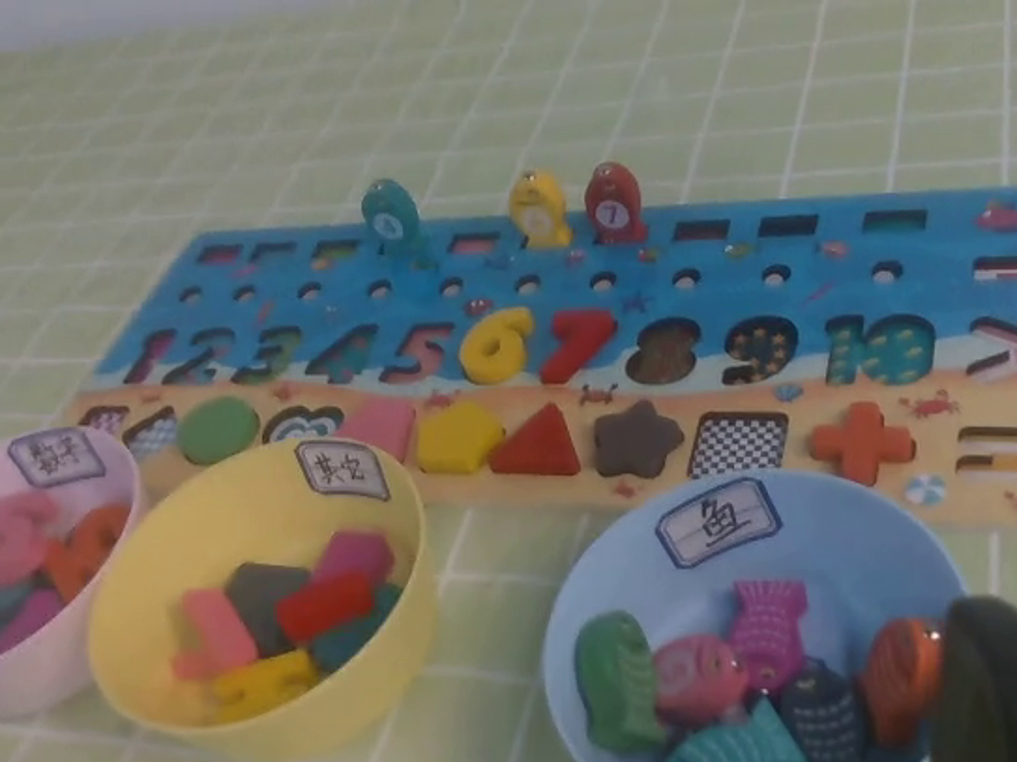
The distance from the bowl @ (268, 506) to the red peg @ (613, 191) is 0.206 meters.
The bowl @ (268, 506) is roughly 0.118 meters across.
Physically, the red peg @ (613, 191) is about 0.037 meters in length.
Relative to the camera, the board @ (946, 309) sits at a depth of 0.441 meters.
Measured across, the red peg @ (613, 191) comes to 0.024 meters.
